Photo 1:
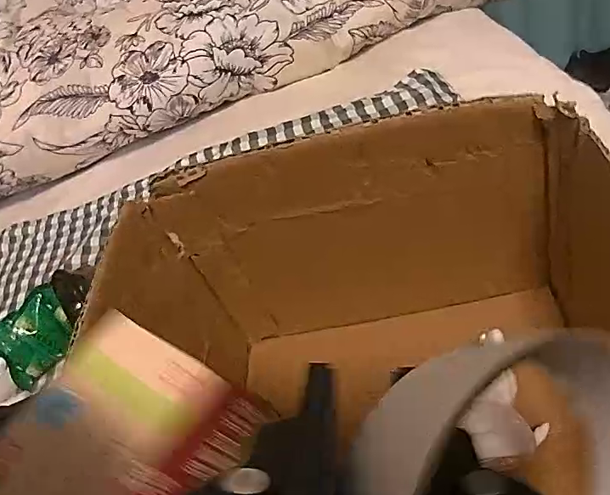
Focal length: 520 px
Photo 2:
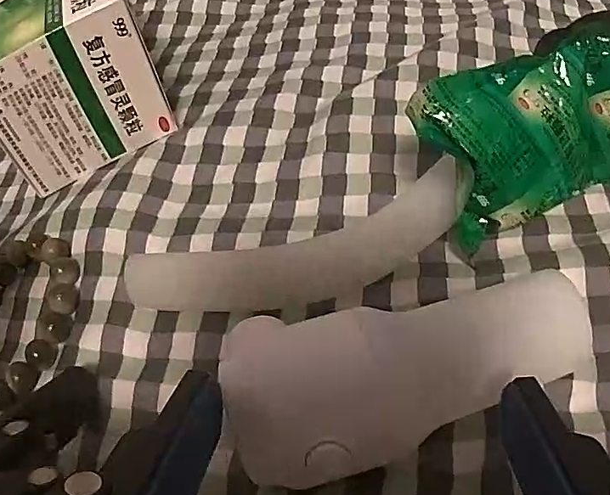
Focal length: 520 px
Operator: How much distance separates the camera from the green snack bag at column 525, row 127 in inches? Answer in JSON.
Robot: {"result_in": 6.0}
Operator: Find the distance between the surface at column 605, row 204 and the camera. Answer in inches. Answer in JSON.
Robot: {"result_in": 6.9}
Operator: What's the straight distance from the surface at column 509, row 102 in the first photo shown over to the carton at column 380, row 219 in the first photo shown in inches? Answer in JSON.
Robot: {"result_in": 3.7}
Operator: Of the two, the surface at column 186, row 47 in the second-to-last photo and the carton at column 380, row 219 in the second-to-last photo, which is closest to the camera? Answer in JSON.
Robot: {"result": "carton at column 380, row 219 in the second-to-last photo"}
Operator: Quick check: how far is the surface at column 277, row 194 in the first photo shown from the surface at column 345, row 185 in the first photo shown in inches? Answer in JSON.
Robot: {"result_in": 1.4}
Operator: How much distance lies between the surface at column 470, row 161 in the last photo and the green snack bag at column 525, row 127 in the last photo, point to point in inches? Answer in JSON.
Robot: {"result_in": 0.9}
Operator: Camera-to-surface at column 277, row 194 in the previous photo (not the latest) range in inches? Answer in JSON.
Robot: {"result_in": 10.7}
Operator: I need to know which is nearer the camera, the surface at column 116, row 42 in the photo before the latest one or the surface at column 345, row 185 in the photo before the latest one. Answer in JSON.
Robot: {"result": "surface at column 345, row 185 in the photo before the latest one"}
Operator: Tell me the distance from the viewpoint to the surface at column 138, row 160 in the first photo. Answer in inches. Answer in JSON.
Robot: {"result_in": 24.7}
